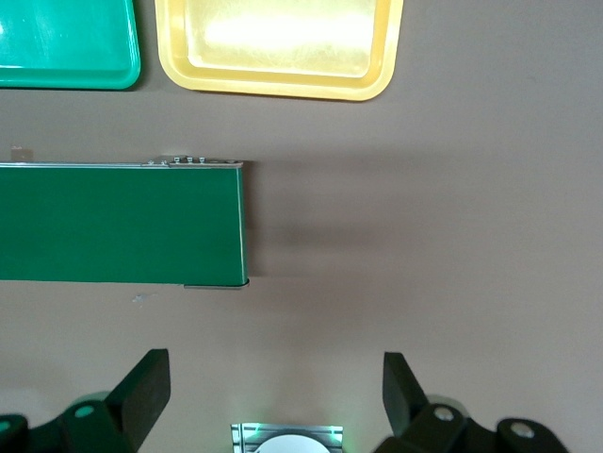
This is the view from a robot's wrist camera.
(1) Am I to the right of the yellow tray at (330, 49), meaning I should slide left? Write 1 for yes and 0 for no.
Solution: 0
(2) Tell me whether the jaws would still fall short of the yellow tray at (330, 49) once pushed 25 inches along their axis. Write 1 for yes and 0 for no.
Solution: 0
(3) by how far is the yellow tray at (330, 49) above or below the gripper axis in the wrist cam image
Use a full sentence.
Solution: In the wrist view, the vertical jog that puts the tool tip in line with the yellow tray at (330, 49) is 9.3 inches up.
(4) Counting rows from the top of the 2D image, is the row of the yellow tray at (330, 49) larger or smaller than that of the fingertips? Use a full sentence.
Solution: The row number is smaller for the yellow tray at (330, 49).
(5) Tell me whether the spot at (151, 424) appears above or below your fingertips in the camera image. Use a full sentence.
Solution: In the camera image, the spot at (151, 424) is below the fingertips.
